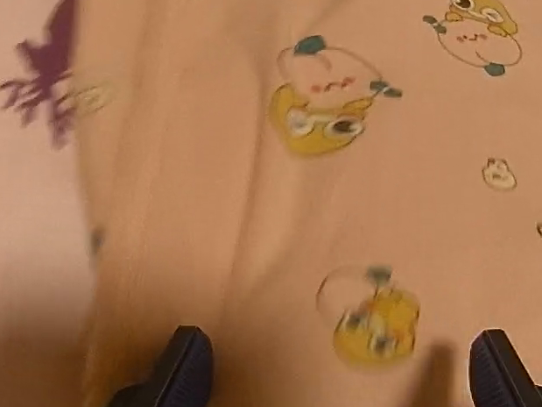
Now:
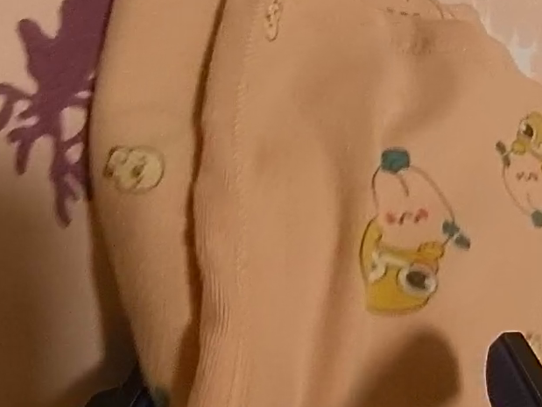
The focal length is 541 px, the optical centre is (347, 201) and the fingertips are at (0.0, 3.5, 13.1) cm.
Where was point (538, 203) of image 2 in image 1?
[491, 58]
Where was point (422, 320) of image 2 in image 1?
[348, 155]
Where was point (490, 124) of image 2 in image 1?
[413, 3]
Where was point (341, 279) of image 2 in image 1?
[262, 137]
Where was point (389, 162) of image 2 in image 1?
[304, 48]
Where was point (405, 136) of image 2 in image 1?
[318, 26]
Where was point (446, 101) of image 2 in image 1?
out of view
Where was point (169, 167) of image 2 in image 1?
[119, 92]
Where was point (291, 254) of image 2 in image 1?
[218, 125]
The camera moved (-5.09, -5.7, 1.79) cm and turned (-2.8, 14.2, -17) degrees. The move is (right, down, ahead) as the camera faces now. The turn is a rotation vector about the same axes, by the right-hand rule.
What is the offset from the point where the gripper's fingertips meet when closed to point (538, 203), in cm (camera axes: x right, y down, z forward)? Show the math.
Match in image 1: (491, 58)
Lens distortion: small
With the camera's turn undone = (491, 58) rotated by (2.8, -14.2, 17) degrees = (394, 64)
Parallax in x = 394 − 538 = -144 px
Pixels from centre = 394 − 347 = 47 px
Depth = (focal length × move right − pixels from centre × move ahead) / parallax = (541 × (-5.09) − 47 × 1.79) / (-144) = (-2753.69 − 84.13) / (-144) = -2837.82 / (-144) = 19.7 cm
Right of the camera ≈ 7.3 cm
Down from the camera ≈ 0.1 cm
Offset = (right, down, depth) − fingertips = (7.3, 0.1, 19.7) − (0.0, 3.5, 13.1) = (7.3, -3.4, 6.6) cm
Would closing now pinch that exact spot? no
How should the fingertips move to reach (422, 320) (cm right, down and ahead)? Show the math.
Match in image 1: (348, 155)
Lens distortion: small
With the camera's turn undone = (348, 155) rotated by (2.8, -14.2, 17) degrees = (231, 109)
Parallax in y = 109 − 320 = -211 px
Pixels from centre = 109 − 201 = -92 px
Depth = (focal length × move down − pixels from centre × move ahead) / parallax = (541 × (-5.7) − (-92) × 1.79) / (-211) = (-3083.7 − (-164.68)) / (-211) = -2919.02 / (-211) = 13.8 cm
Right of the camera = (x − centre x) × depth / focal length = (422 − 347) × 13.8 / 541 = 1.9 cm
Down from the camera = (y − centre y) × depth / focal length = (320 − 201) × 13.8 / 541 = 3.0 cm
Offset = (right, down, depth) − fingertips = (1.9, 3.0, 13.8) − (0.0, 3.5, 13.1) = (1.9, -0.5, 0.7) cm
Would closing now pinch that exact spot? maybe
